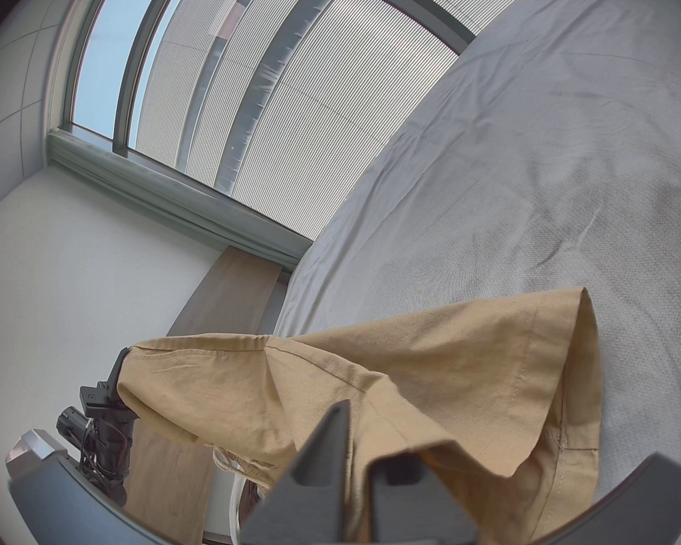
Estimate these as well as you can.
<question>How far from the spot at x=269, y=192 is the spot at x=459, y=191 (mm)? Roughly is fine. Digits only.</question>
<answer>1204</answer>
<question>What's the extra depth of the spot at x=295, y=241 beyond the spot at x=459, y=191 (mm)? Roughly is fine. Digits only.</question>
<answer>1076</answer>
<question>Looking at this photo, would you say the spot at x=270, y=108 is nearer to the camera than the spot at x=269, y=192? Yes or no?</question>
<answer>yes</answer>
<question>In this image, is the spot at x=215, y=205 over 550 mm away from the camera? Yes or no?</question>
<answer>yes</answer>
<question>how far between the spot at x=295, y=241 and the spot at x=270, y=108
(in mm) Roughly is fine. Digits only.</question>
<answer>763</answer>
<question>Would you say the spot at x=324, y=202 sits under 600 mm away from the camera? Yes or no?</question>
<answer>no</answer>
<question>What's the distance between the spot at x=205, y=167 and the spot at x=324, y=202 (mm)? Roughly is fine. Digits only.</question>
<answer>797</answer>
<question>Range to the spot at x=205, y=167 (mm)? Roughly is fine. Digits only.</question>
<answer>1171</answer>
